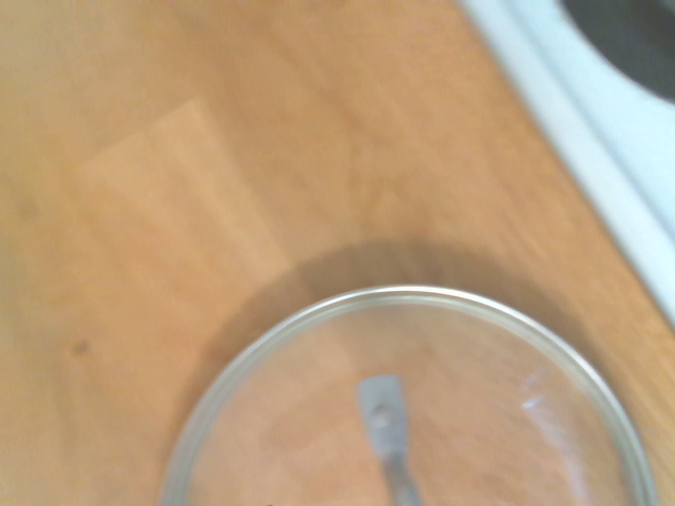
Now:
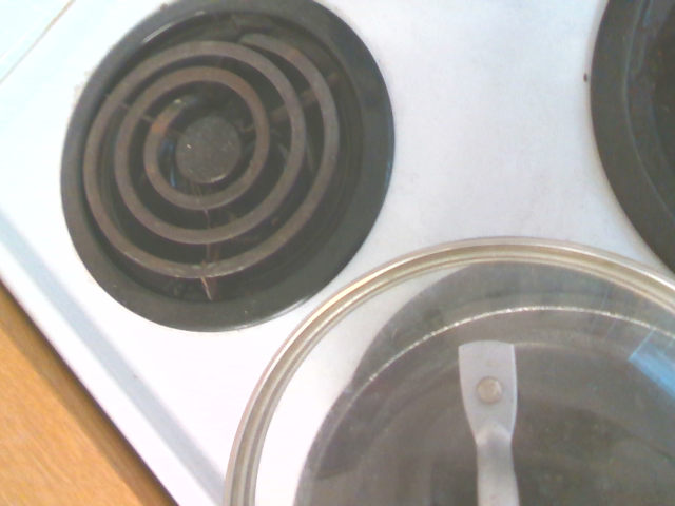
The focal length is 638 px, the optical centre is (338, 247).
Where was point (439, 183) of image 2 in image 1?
out of view
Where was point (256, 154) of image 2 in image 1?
out of view
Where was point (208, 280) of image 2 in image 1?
out of view
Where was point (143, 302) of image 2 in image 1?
[651, 59]
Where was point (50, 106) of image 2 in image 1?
out of view
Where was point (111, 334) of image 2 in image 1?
[589, 93]
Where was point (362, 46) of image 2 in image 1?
out of view
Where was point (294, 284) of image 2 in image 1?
out of view
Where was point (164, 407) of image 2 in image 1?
[662, 200]
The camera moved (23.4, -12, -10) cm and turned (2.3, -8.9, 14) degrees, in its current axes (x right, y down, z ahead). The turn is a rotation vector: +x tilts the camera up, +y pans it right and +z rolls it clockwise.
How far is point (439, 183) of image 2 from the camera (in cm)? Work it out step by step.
In image 1: out of view, so can't triangulate
Depth by eye ≈ 30.6 cm
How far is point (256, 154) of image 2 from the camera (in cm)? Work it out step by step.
In image 1: out of view, so can't triangulate
Depth by eye ≈ 31.8 cm
